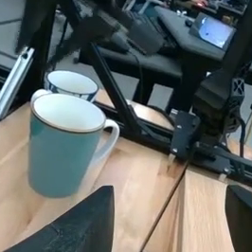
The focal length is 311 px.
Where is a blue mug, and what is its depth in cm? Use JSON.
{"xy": [66, 147], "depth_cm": 37.6}
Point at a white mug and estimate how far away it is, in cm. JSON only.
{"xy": [72, 84], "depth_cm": 49.2}
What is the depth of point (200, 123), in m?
0.622
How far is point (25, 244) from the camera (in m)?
0.065
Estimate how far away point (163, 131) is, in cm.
65.6
